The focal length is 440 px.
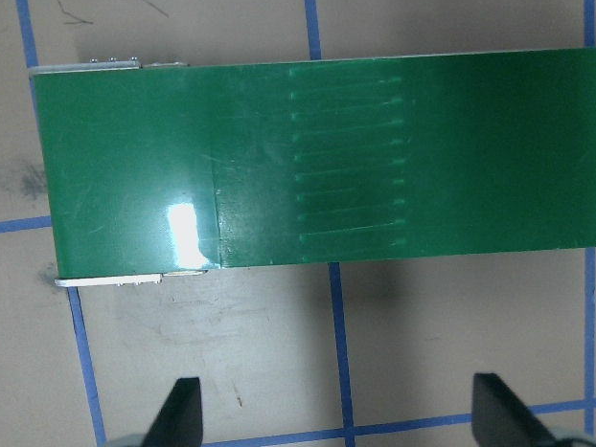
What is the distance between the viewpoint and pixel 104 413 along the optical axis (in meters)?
0.43

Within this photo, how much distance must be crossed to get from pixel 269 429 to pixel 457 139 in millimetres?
321

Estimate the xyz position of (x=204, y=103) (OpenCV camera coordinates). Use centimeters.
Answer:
(-6.9, -8.8, 32.8)

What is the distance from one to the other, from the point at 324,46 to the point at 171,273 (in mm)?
232

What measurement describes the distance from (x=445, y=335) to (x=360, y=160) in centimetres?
20.2

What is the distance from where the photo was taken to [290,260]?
0.34 m

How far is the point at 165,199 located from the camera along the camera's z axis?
336 mm

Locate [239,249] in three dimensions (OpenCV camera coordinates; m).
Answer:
(-0.045, 0.020, 0.341)

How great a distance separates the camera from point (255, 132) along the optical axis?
13.08 inches

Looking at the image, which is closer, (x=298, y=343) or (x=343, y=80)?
(x=343, y=80)

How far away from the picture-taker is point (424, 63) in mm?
328

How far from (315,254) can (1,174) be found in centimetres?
29.1

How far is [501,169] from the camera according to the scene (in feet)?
1.12

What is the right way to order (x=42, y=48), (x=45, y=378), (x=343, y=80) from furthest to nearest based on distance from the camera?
(x=45, y=378) → (x=42, y=48) → (x=343, y=80)

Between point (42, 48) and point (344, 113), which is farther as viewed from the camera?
point (42, 48)

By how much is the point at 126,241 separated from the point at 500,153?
11.55 inches

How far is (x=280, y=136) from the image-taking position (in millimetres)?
333

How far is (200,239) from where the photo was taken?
0.34 meters

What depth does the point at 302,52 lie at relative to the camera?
1.268ft

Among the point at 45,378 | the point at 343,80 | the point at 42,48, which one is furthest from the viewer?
the point at 45,378

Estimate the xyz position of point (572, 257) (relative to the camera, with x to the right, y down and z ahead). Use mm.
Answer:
(260, 33, 417)

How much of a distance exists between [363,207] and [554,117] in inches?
6.31
